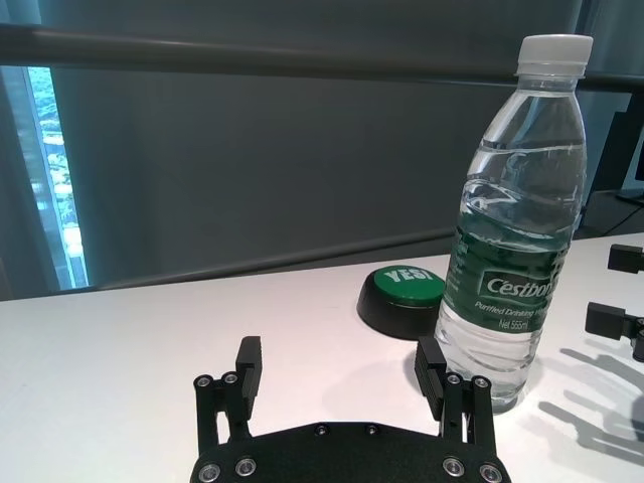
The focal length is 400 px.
Measured point to point, pixel 200,358 and the bottle near 512,231 are 9.1 in apart.
The distance from the camera to the bottle near 512,231 comes out to 8.2 in.
A straight line from pixel 78,173 to pixel 27,422 would be 22.3 in long.
Looking through the camera, pixel 200,358 is about 11.7 in away.
The distance from pixel 381,47 to pixel 515,340 is 30.5 in.
The distance from the camera to pixel 552,195 comes out to 7.8 in.
